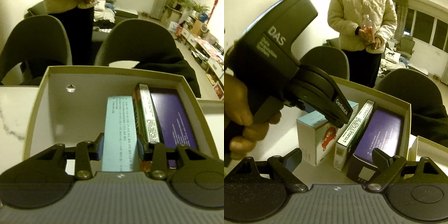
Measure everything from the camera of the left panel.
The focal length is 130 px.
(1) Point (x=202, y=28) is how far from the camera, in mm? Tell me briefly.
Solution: Point (x=202, y=28) has a depth from the camera of 1874 millimeters.
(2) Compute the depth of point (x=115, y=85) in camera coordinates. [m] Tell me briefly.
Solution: The range from the camera to point (x=115, y=85) is 0.242 meters.
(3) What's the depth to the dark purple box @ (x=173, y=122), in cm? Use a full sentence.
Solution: The dark purple box @ (x=173, y=122) lies at roughly 19.7 centimeters from the camera.
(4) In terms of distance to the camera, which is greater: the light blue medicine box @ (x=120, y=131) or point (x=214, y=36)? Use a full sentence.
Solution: Checking the light blue medicine box @ (x=120, y=131) against point (x=214, y=36), the farther from the camera turns out to be point (x=214, y=36).
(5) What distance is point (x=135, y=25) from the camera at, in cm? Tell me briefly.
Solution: Looking through the camera, point (x=135, y=25) is about 50.9 centimeters away.
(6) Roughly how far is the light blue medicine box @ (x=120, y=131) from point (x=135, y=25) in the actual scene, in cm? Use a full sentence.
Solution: Measured in 3D, the distance from the light blue medicine box @ (x=120, y=131) to point (x=135, y=25) is 58.1 centimeters.
